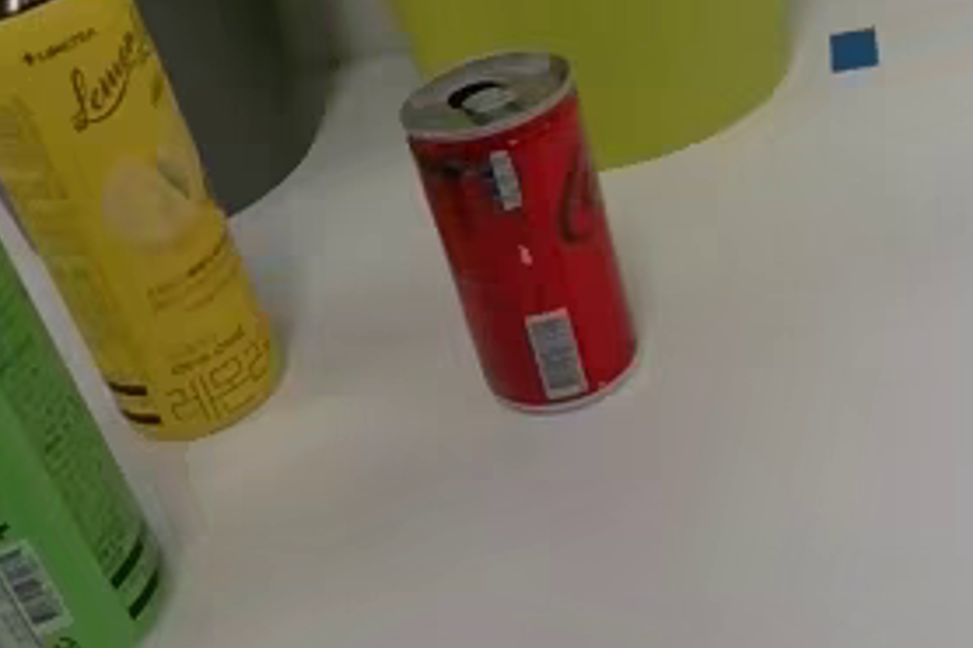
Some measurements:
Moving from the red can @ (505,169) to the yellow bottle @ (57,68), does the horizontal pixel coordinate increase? no
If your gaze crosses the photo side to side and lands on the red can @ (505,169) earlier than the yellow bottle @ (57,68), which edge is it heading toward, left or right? left
